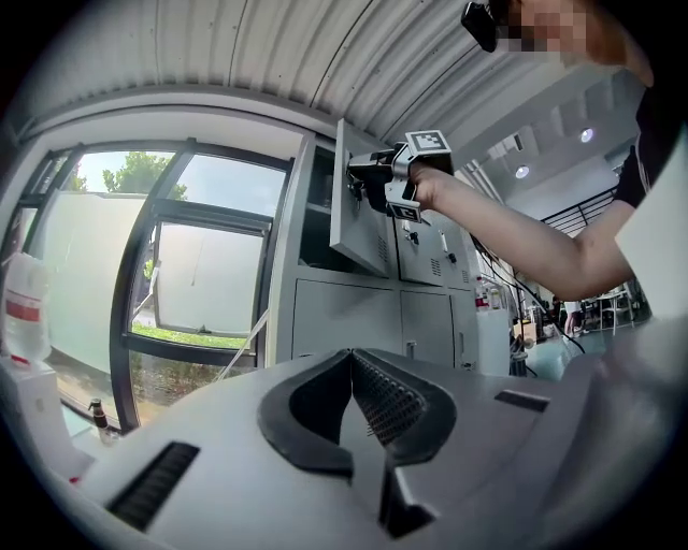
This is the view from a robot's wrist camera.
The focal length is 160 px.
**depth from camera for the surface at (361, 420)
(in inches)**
11.8 inches

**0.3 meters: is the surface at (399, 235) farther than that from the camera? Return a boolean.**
true

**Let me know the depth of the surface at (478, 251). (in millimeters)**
3096 millimeters

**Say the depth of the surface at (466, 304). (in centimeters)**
64.9 centimeters

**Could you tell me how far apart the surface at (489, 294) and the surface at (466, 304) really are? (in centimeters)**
46.5 centimeters

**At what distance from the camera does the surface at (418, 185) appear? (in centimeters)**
23.4 centimeters

